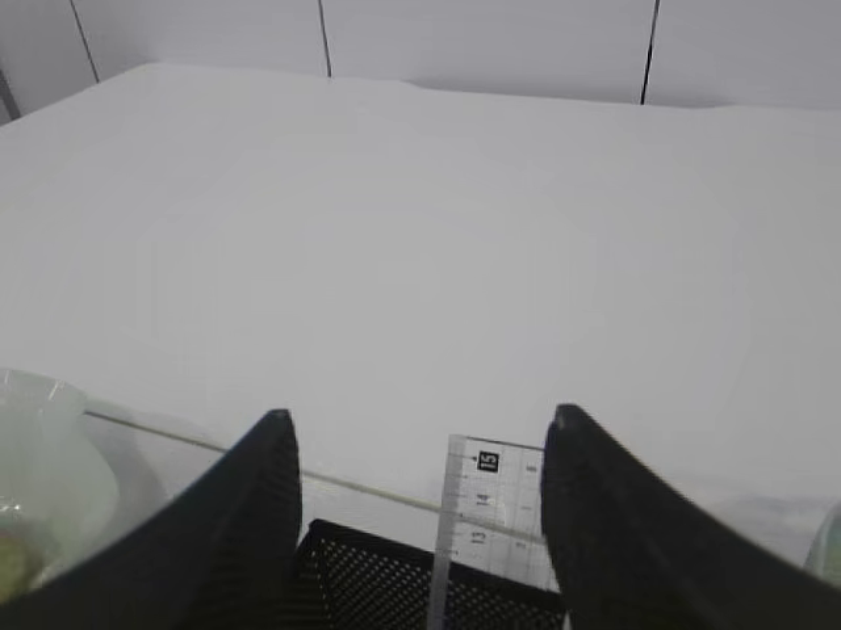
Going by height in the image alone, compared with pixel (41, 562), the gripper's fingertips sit higher.
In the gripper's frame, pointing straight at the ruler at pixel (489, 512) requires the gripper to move down.
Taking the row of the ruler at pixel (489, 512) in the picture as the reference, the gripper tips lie above it.
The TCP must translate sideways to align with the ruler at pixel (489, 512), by 18 mm to the right.
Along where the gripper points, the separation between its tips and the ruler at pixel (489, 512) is 22 mm.
